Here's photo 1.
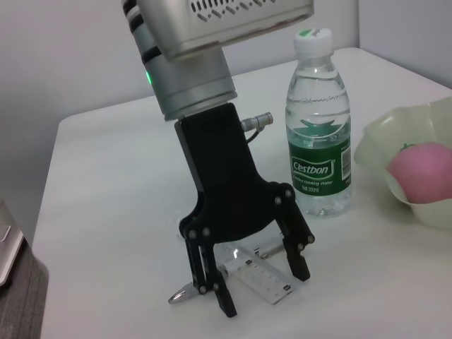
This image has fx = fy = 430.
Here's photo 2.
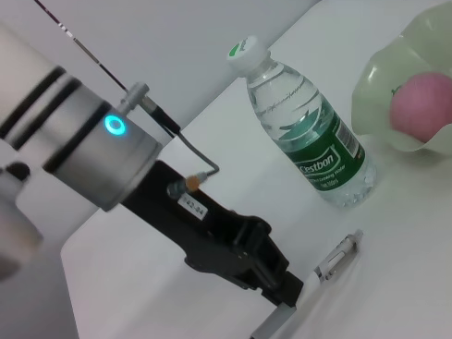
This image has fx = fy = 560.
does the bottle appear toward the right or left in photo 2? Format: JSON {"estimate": "right"}
